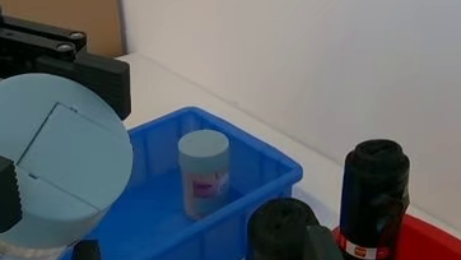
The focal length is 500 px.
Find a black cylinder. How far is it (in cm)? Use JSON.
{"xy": [377, 167], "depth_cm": 31.3}
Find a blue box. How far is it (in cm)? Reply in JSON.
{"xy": [159, 254], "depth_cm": 38.1}
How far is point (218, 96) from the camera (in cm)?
75.2
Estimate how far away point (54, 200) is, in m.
0.135
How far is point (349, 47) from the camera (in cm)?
52.0
